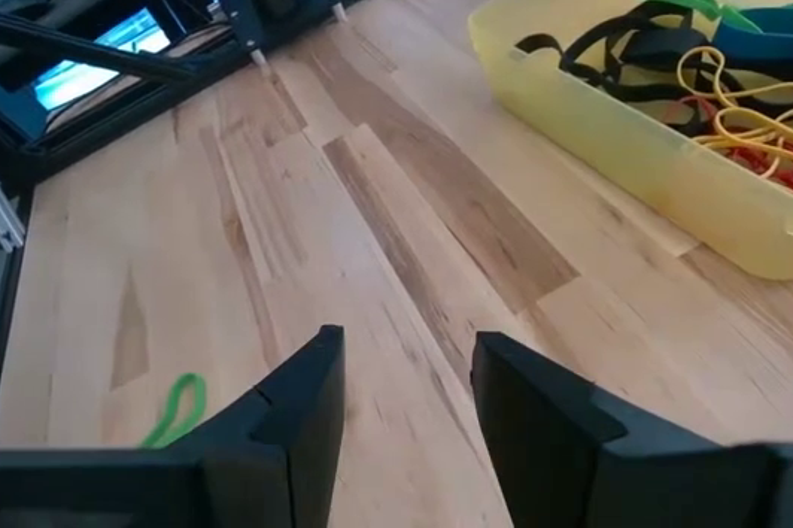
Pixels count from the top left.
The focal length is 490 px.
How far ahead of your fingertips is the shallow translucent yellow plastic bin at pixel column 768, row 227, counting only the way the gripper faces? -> 101mm
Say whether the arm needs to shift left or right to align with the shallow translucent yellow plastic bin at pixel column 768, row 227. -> right
